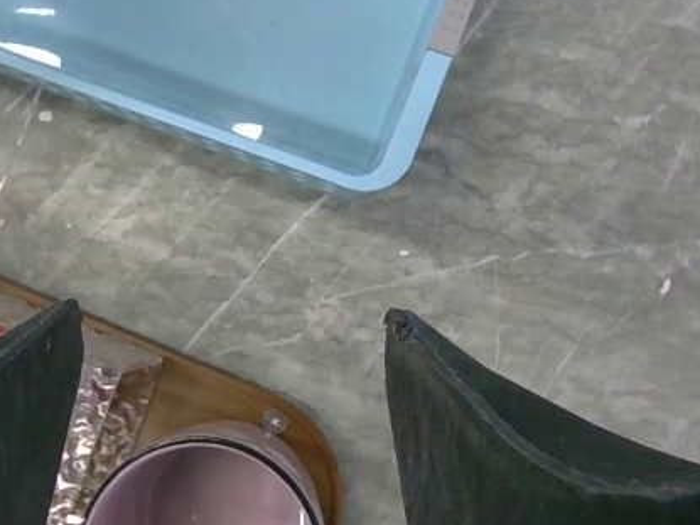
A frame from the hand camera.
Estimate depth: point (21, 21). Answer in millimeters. About 372 millimeters.
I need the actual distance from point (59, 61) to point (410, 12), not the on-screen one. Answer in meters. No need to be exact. About 0.19 meters.
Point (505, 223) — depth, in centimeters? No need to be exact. About 38 centimeters.
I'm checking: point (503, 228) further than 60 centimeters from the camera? No.
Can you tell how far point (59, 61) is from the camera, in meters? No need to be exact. About 0.37 meters.
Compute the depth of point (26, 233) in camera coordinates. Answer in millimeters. About 366 millimeters.
